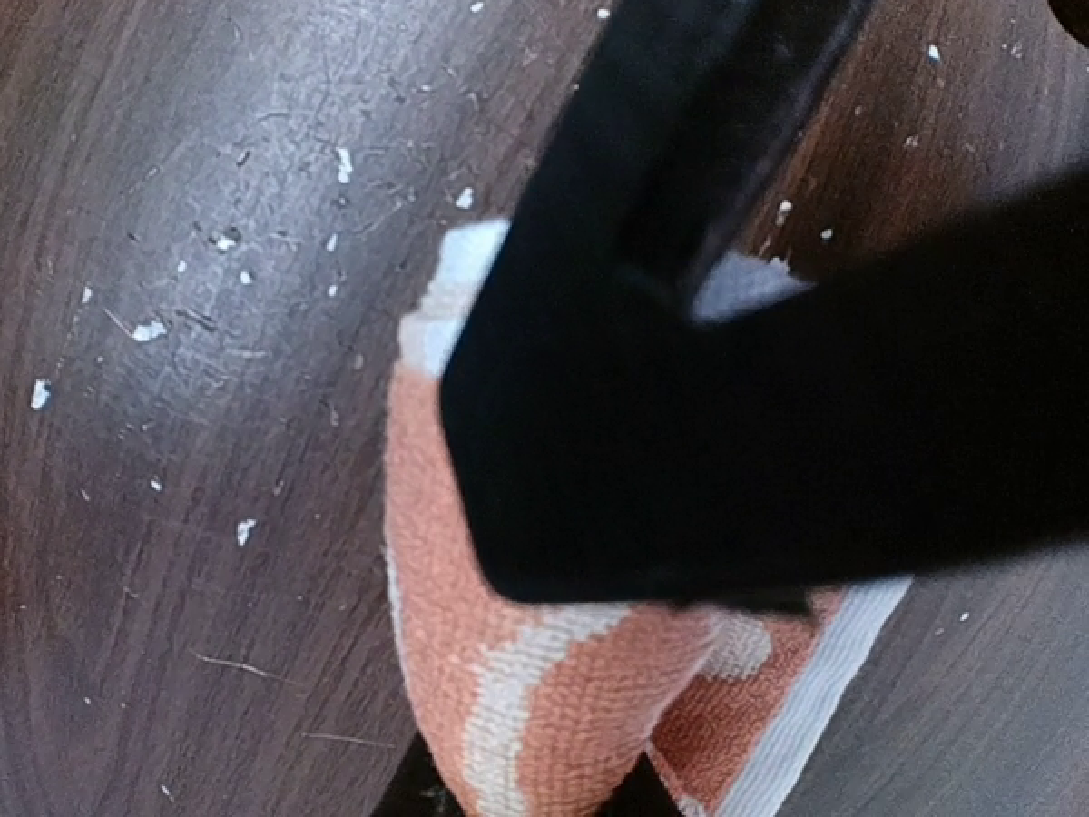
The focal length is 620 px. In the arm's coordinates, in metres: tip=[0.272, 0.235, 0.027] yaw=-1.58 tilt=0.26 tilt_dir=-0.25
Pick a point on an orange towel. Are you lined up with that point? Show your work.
Orange towel: pixel (538, 703)
Spot straight below the gripper: (520, 646)
Error right in the picture ≈ -0.001 m
Error up in the picture ≈ 0.029 m, ignoring height (the point only appears below the landing spot because of the viewpoint)
Picture right, in the arm's axes = (cos(yaw), sin(yaw)) = (cos(-1.58), sin(-1.58)) = (-0.009, -1.000)
Picture up, in the arm's axes = (-sin(yaw), cos(yaw)) = (1.000, -0.009)
Move = error right * picture right + error up * picture up = -0.001 * (-0.009, -1.000) + 0.029 * (1.000, -0.009) = (0.029, 0.001) m
Target = tip + move = (0.272, 0.235) + (0.029, 0.001) = (0.301, 0.236) m
Distance to move = sqrt(0.029^2 + 0.001^2) = 0.029 m
Lined up (within 0.02 m)? 0.029 >= 0.02, so no
